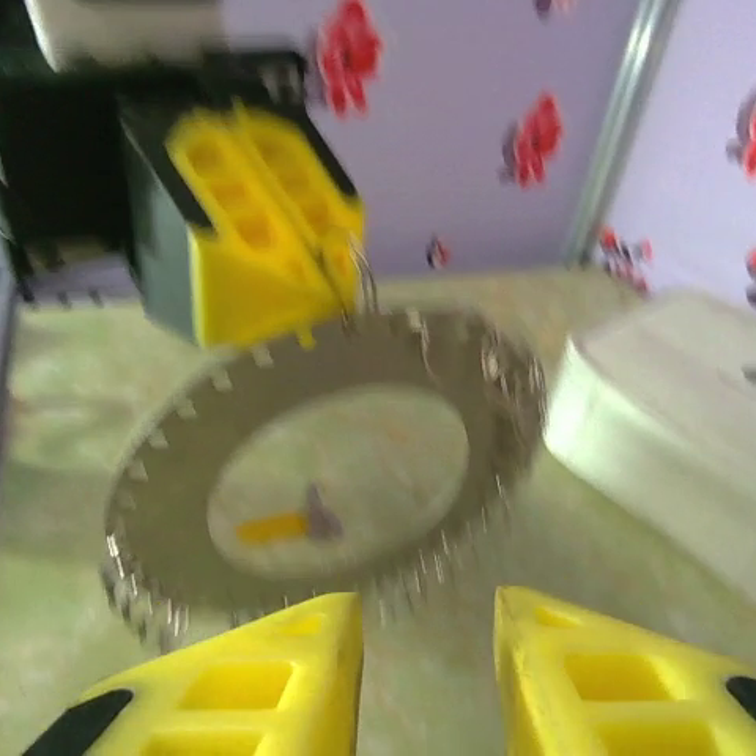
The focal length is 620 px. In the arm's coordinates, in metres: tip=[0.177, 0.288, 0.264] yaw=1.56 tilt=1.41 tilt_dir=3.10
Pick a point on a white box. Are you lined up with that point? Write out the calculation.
White box: pixel (728, 457)
Going straight down, the gripper lands: below the picture
Error right in the picture ≈ 0.235 m
Error up in the picture ≈ 0.253 m
Picture right, in the arm's axes = (cos(yaw), sin(yaw)) = (cos(1.56), sin(1.56)) = (0.011, 1.000)
Picture up, in the arm's axes = (-sin(yaw), cos(yaw)) = (-1.000, 0.011)
Move = error right × picture right + error up × picture up = 0.235 × (0.011, 1.000) + 0.253 × (-1.000, 0.011) = (-0.250, 0.238) m
Target = tip + move = (0.177, 0.288) + (-0.250, 0.238) = (-0.073, 0.526) m
Distance to move = √((-0.250)² + 0.238²) = 0.345 m
Lined up (within 0.02 m)? 0.345 ≥ 0.02, so no
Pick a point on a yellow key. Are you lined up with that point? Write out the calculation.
Yellow key: pixel (279, 528)
Going straight down, the gripper lands: below the picture
Error right in the picture ≈ -0.057 m
Error up in the picture ≈ 0.229 m
Picture right, in the arm's axes = (cos(yaw), sin(yaw)) = (cos(1.56), sin(1.56)) = (0.011, 1.000)
Picture up, in the arm's axes = (-sin(yaw), cos(yaw)) = (-1.000, 0.011)
Move = error right × picture right + error up × picture up = -0.057 × (0.011, 1.000) + 0.229 × (-1.000, 0.011) = (-0.230, -0.054) m
Target = tip + move = (0.177, 0.288) + (-0.230, -0.054) = (-0.053, 0.234) m
Distance to move = √((-0.230)² + (-0.054)²) = 0.236 m
Lined up (within 0.02 m)? 0.236 ≥ 0.02, so no
